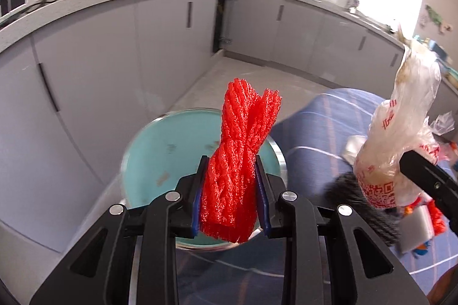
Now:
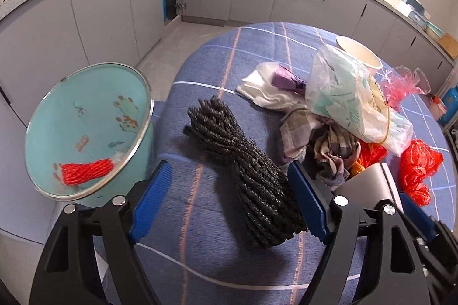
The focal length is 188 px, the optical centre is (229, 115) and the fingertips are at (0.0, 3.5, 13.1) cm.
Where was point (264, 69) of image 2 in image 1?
[356, 140]
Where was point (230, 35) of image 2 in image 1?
[321, 103]
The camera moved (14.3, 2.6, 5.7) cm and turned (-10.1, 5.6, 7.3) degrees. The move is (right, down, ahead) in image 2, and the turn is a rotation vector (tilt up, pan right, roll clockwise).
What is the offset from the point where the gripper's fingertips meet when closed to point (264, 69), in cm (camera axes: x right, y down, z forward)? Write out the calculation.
Match in image 1: (356, 140)
Lens distortion: too large to triangulate
Depth: about 22.4 cm
Right of the camera: about 4.3 cm
Down from the camera: about -5.7 cm
From the fingertips = (right, down, depth) - fingertips = (4.3, -5.7, 22.4) - (0.0, 3.5, 13.1) = (4.3, -9.2, 9.3) cm
Between the fingers? no
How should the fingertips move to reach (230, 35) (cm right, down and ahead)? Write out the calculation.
Match in image 1: (321, 103)
Lens distortion: too large to triangulate
Depth: about 29.7 cm
Right of the camera: about 0.2 cm
Down from the camera: about -13.4 cm
From the fingertips = (right, down, depth) - fingertips = (0.2, -13.4, 29.7) - (0.0, 3.5, 13.1) = (0.2, -16.9, 16.6) cm
Between the fingers? no
